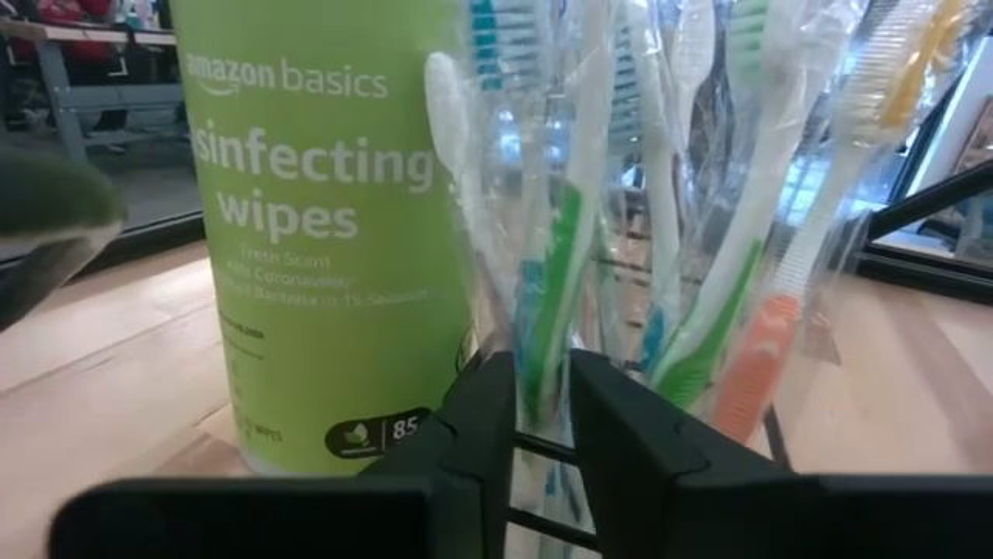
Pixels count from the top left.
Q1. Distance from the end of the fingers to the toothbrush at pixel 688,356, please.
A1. About 1.2in.

